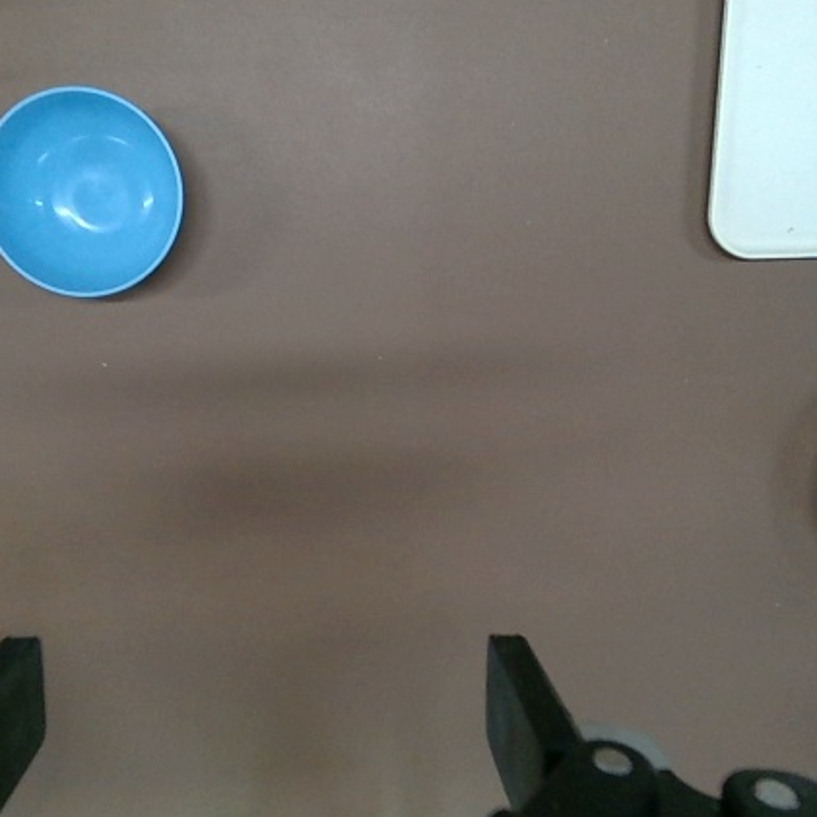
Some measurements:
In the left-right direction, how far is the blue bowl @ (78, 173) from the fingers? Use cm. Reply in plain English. Looks like 15.4 centimetres to the left.
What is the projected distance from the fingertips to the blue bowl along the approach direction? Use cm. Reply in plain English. Approximately 36.9 centimetres.
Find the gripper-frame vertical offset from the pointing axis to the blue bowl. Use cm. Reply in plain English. Target offset 16.4 centimetres up.
